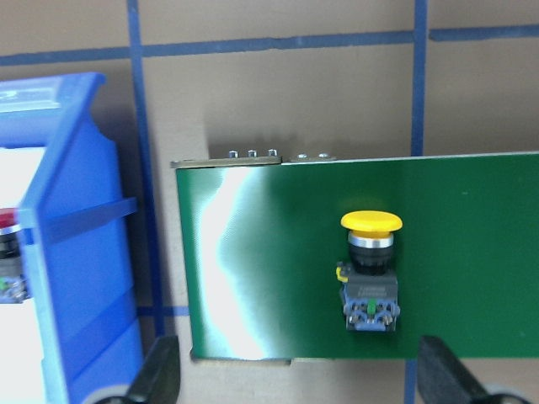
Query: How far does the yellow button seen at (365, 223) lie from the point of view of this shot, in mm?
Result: It's about 266 millimetres away.
